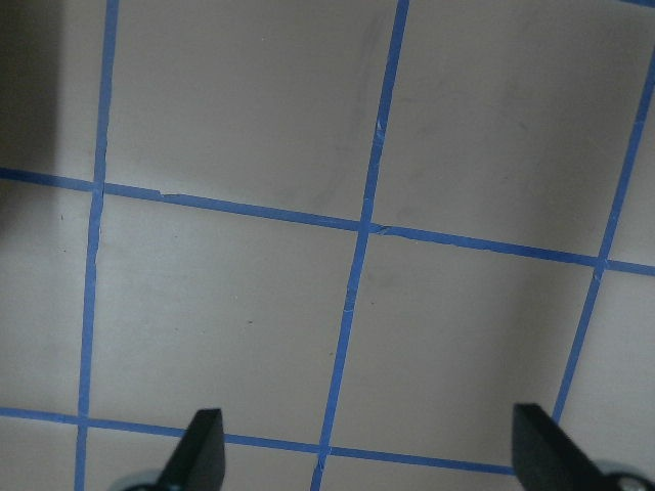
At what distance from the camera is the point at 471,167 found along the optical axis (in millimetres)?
449

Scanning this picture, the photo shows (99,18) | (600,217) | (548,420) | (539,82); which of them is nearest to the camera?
(548,420)

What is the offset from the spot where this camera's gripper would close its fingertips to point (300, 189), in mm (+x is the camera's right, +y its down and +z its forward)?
(-39, -110, 285)

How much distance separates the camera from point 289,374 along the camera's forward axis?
48.4cm

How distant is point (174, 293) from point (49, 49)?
0.786ft

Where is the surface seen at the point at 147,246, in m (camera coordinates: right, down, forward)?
(-0.171, 0.000, 0.449)

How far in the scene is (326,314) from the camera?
1.549ft

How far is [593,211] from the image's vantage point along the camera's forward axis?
46.4 centimetres

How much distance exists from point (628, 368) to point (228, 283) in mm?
427

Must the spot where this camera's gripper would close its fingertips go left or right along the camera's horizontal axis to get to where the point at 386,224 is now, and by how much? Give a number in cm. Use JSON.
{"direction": "right", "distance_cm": 4.3}

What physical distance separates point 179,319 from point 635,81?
48.7 centimetres

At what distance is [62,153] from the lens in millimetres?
427

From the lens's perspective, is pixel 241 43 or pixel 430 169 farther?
pixel 430 169

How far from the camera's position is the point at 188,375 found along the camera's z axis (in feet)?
1.57

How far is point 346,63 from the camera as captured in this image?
424 mm

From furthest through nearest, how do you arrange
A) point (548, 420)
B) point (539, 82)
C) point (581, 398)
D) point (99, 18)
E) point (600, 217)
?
1. point (581, 398)
2. point (600, 217)
3. point (539, 82)
4. point (99, 18)
5. point (548, 420)

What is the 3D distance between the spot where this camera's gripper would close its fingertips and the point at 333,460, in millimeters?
387

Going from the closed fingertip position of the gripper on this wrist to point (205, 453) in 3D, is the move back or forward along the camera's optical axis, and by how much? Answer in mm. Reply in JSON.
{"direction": "back", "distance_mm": 35}

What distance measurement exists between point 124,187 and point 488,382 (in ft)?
1.34

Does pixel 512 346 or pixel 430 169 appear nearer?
pixel 430 169

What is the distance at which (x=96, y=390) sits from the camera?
1.563 feet

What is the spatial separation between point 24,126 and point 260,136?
0.21 metres

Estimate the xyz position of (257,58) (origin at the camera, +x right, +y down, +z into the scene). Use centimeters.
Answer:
(-6.4, -16.5, 41.9)

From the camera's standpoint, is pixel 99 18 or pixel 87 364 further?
pixel 87 364

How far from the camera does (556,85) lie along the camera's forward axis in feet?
1.44

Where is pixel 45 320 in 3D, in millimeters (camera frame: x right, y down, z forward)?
(-274, 73, 458)

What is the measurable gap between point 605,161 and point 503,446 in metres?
0.31
